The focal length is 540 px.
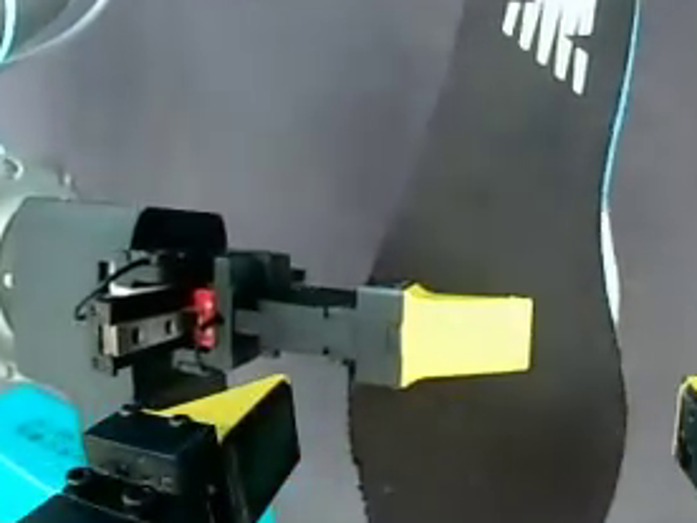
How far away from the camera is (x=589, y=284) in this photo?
0.137 meters

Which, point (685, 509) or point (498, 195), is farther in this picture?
point (685, 509)

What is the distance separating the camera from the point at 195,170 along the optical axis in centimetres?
46.8

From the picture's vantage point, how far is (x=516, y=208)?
142 millimetres

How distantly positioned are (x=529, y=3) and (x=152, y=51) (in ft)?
1.408

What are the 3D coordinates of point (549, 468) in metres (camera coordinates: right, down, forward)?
(0.056, 0.064, 0.145)

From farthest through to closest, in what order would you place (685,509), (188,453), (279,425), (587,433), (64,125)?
(64,125) → (685,509) → (587,433) → (279,425) → (188,453)

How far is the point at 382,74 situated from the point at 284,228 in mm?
150

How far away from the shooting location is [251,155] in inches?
17.63

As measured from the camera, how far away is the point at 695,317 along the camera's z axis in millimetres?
354

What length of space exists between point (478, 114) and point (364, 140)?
0.277 metres

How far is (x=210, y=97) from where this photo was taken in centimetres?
45.4

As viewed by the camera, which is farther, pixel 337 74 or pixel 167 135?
pixel 167 135

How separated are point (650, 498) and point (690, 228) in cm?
24.5

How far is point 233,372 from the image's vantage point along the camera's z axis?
19.10 inches

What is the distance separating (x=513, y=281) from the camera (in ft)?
0.469

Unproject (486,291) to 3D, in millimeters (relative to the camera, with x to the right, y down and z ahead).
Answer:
(38, 9, 146)

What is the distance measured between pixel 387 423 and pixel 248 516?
0.075m

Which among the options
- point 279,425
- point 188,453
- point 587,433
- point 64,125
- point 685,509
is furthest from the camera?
point 64,125

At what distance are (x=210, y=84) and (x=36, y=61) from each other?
27.4cm

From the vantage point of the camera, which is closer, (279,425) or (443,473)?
(279,425)

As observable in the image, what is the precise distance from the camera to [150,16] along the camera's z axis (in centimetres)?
46.6

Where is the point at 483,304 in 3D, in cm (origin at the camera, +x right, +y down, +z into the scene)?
(3.6, 1.2, 14.0)
